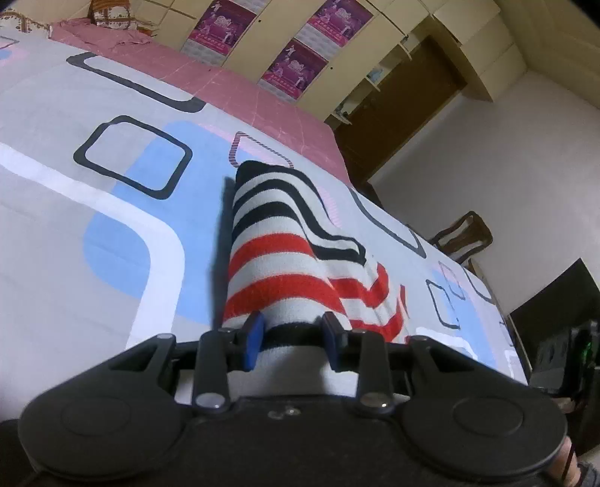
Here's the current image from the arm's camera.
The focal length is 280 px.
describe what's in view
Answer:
A black gripper faces a folded striped cloth item on a patterned sheet, with a pink cover, cabinets with posters and a wooden chair in the background.
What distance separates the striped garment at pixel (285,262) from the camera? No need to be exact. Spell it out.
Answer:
one hundred seventy millimetres
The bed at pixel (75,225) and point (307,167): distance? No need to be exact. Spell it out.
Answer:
three hundred ninety-five millimetres
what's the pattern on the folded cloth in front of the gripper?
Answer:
It has black, white and red stripes.
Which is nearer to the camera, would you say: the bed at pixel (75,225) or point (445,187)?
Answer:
the bed at pixel (75,225)
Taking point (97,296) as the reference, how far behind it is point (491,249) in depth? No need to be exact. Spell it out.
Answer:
one thousand seven hundred sixty-eight millimetres
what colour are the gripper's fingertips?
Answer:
The fingertips are blue.
